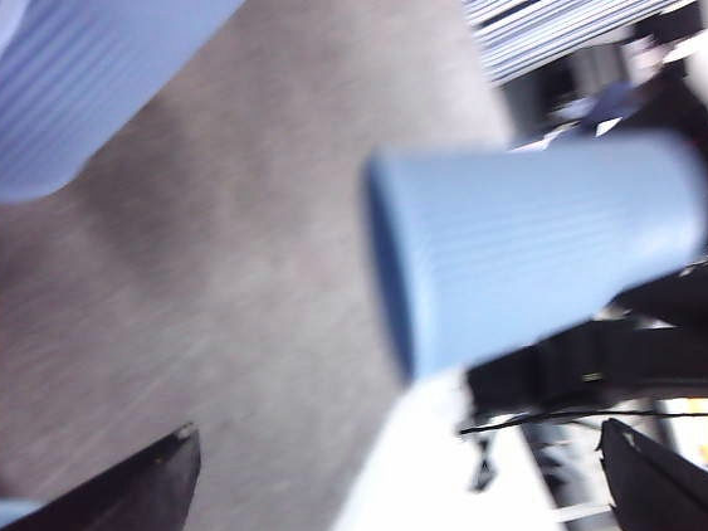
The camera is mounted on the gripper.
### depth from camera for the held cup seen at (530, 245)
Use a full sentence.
The camera is separated from the held cup seen at (530, 245) by 13.8 cm.

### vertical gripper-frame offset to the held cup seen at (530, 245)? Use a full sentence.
Aligning the fingers with the held cup seen at (530, 245), as seen in the wrist camera, takes a vertical move of 3.5 cm up.

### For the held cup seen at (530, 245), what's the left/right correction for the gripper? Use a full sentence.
Measured left/right from the fingertips, the held cup seen at (530, 245) sits 3.0 cm to the right.

